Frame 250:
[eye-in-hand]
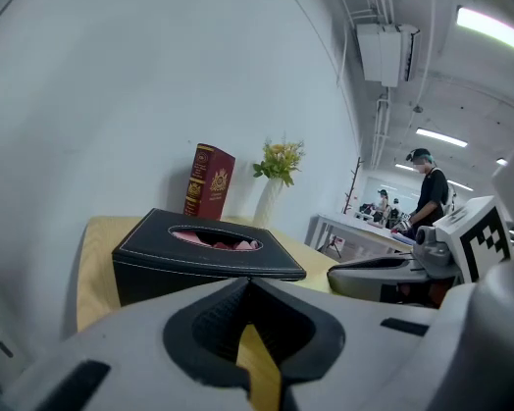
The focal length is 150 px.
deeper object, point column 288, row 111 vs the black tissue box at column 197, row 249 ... point column 288, row 111
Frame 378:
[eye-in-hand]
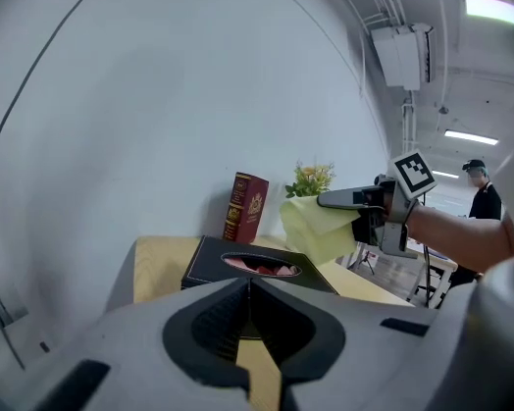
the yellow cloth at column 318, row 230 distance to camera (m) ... 0.246
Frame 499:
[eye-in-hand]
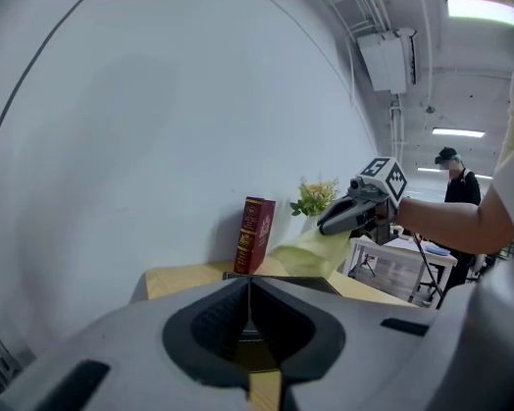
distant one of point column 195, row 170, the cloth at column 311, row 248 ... point column 195, row 170
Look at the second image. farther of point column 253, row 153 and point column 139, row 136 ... point column 253, row 153
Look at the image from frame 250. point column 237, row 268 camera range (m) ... 0.139
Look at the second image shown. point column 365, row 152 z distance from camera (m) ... 1.344
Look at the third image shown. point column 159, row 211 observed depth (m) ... 0.313
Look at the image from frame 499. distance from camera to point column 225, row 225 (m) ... 0.444
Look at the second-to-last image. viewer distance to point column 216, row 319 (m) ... 0.064
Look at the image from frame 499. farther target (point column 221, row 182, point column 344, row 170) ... point column 344, row 170
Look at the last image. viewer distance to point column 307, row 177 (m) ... 0.721
